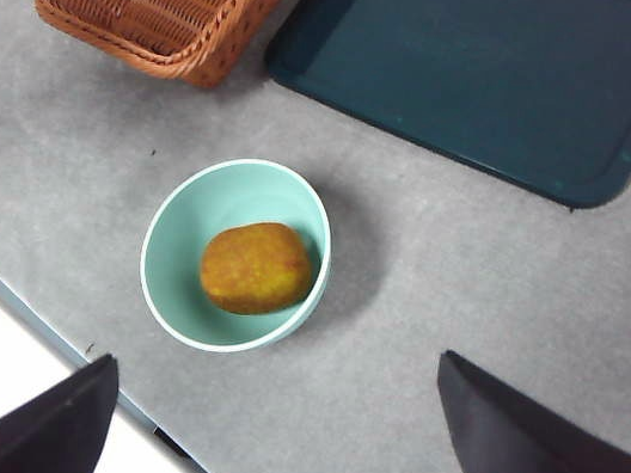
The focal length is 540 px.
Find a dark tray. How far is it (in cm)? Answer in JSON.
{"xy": [506, 63], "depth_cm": 36.6}
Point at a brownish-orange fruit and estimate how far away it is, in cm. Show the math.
Position in the image: (253, 266)
Opposite edges: (201, 279), (308, 259)
Size in the image = sqrt((308 - 201)**2 + (279 - 259)**2) = 109 px
Physical size ~ 6.7 cm
Distance = focal length * physical size / size in the image = 540 * 6.7 / 109 = 33.2 cm
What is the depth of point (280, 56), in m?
0.43
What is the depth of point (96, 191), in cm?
44.0
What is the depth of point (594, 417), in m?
0.28
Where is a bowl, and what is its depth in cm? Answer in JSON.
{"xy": [233, 194], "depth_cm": 36.7}
